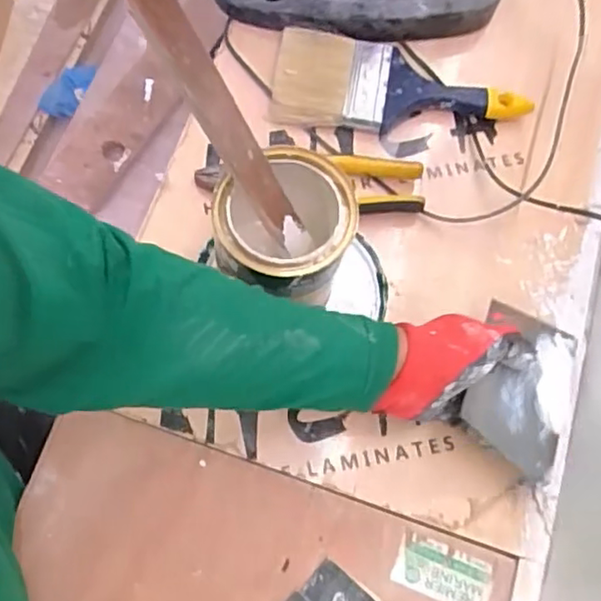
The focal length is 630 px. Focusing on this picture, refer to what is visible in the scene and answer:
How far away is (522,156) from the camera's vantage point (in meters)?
0.671

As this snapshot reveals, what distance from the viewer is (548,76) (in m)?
0.730

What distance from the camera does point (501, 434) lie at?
1.692ft

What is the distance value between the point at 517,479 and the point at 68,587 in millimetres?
379

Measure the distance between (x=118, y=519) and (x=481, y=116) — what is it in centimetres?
52.4

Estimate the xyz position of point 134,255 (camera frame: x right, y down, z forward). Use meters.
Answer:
(-0.103, -0.027, 0.378)

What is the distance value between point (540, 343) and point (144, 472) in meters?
0.358

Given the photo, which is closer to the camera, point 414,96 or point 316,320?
point 316,320

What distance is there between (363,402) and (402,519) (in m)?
0.131

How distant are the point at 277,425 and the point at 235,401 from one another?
0.115 m

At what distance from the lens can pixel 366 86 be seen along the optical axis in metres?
0.655

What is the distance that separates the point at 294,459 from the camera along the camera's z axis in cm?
53.2

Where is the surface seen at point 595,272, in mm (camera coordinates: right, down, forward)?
(274, -24, 628)

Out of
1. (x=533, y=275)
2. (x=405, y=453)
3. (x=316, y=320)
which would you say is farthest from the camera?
(x=533, y=275)

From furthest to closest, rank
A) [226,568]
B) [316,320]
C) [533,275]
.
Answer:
[533,275]
[226,568]
[316,320]

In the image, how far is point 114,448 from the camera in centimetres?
51.9

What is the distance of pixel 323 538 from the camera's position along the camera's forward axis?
512 mm

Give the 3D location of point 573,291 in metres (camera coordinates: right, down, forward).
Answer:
(0.250, -0.006, 0.618)

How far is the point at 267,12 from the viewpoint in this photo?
678 millimetres

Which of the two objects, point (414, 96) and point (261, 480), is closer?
point (261, 480)

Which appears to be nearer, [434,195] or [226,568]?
[226,568]

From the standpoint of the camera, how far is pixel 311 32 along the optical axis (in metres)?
0.677

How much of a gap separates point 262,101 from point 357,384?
1.139ft
